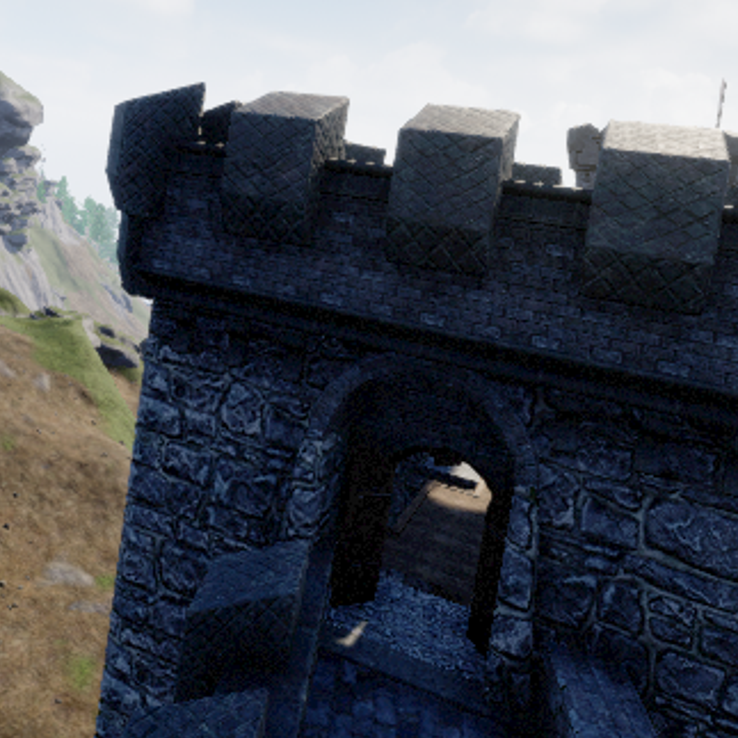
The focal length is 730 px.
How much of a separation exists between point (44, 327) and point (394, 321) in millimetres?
44429

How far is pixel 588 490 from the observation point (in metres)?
10.5

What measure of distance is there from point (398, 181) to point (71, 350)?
40.3 meters

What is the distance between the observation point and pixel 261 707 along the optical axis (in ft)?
23.1

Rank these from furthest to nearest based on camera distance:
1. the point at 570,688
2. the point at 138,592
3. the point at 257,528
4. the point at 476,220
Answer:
the point at 138,592, the point at 257,528, the point at 570,688, the point at 476,220

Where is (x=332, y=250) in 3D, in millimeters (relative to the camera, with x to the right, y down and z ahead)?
(-558, -1776, 10502)

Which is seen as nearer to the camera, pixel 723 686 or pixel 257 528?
pixel 723 686

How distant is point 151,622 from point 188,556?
1.43 metres

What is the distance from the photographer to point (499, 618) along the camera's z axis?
11.1m

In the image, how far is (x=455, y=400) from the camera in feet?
39.6

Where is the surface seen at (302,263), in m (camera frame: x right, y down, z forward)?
(-1.01, -1.60, 10.68)

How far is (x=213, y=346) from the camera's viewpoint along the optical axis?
11900 millimetres

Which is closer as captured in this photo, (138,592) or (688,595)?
(688,595)

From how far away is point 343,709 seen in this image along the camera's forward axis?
10533 millimetres

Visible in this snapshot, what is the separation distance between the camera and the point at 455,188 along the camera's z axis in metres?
9.31

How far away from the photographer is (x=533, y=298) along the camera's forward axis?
32.2ft

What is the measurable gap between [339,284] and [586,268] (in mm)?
3365

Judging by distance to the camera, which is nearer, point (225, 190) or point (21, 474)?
point (225, 190)

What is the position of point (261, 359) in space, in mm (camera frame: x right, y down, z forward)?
(-1745, -219, 11677)

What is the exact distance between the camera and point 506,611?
11.0m

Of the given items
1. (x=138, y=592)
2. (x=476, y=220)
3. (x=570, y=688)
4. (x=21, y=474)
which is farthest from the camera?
(x=21, y=474)

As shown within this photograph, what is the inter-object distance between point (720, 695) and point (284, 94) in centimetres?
987

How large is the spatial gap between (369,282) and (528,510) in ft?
12.2
